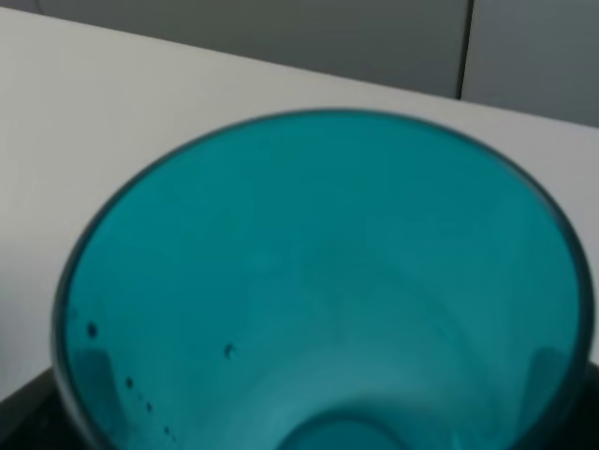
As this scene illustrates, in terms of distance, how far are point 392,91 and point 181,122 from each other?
0.099m

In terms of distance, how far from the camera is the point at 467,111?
0.254m

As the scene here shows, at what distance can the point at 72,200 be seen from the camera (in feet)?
0.792

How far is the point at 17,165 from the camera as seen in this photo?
0.257 meters

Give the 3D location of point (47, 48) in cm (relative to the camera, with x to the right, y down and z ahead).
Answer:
(-13.8, -9.7, 31.3)

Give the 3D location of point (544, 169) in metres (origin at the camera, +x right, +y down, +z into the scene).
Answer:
(0.097, -0.023, 0.230)

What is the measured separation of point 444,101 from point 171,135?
0.124m

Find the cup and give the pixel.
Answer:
[318,300]

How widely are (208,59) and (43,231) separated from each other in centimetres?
12.1

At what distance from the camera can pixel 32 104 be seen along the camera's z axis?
0.928 feet

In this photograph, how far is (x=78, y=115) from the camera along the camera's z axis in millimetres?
275

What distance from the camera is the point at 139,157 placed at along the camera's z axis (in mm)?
254

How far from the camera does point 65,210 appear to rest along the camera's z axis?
0.780ft

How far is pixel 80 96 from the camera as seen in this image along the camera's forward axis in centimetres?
28.4
